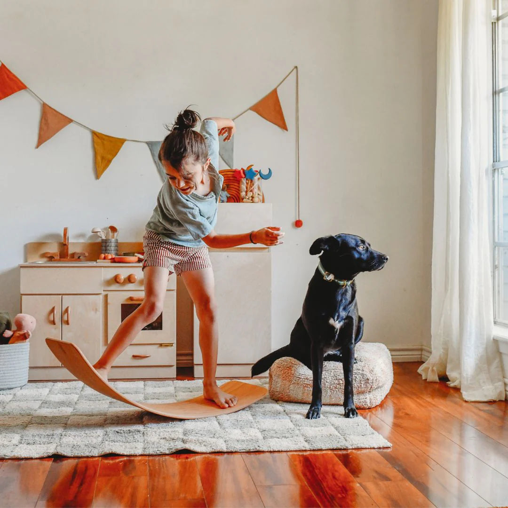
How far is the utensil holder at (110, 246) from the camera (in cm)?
310.9
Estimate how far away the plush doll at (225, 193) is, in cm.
305.3
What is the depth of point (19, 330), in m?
2.76
